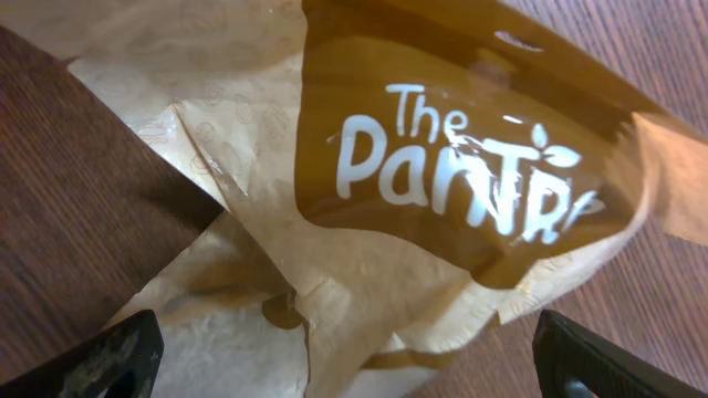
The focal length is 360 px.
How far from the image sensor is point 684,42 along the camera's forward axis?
11.7 cm

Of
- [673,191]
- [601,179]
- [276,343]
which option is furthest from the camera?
[276,343]

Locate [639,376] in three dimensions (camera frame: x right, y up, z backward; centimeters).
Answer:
(4.9, -3.0, -6.0)

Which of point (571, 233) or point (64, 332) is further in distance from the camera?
point (64, 332)

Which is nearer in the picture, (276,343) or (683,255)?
(276,343)

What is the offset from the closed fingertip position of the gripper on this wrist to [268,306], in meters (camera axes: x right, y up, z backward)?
(-0.025, 0.001, -0.016)

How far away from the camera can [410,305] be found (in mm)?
63

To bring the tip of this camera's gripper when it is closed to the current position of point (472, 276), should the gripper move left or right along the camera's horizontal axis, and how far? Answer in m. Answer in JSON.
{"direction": "right", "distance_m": 0.020}

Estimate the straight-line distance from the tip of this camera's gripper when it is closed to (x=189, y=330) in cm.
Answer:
5.3

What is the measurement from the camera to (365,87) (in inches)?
2.33

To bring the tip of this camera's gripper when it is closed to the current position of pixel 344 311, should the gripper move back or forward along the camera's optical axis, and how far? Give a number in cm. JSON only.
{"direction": "back", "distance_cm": 2.0}

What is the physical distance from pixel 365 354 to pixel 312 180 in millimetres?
34

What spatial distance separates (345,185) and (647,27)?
123 millimetres

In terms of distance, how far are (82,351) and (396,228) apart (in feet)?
0.21

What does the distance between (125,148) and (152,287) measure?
0.171 feet

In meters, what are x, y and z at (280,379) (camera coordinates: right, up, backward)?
(-0.021, -0.054, -0.106)

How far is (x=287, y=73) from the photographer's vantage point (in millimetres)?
63

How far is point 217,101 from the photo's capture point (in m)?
0.07

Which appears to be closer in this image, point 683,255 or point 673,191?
point 673,191

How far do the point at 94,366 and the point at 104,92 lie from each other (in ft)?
0.17

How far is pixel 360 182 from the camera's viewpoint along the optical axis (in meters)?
0.06

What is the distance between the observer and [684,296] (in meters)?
0.14

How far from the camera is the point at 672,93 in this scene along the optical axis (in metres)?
0.12

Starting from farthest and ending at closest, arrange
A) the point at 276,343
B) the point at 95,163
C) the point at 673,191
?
1. the point at 95,163
2. the point at 276,343
3. the point at 673,191

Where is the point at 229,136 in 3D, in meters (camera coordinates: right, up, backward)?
(-0.024, 0.012, -0.071)

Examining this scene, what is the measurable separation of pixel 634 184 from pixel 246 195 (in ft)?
0.24

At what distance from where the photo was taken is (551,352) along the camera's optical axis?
0.07 meters
